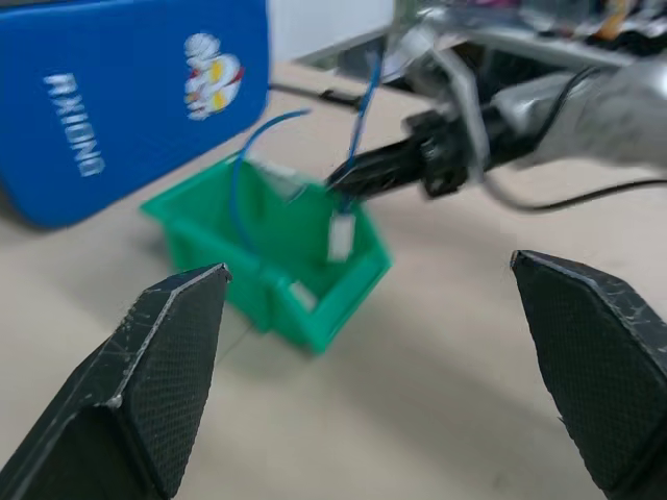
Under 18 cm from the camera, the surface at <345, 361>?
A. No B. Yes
A
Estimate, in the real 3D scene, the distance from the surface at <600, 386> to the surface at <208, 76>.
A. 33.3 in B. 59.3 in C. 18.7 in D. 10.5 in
C
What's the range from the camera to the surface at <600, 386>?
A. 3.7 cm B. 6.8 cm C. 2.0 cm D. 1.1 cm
B
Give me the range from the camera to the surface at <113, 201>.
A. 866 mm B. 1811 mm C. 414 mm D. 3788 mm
C
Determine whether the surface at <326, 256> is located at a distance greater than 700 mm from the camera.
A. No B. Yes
A
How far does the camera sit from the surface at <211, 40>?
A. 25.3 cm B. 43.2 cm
B
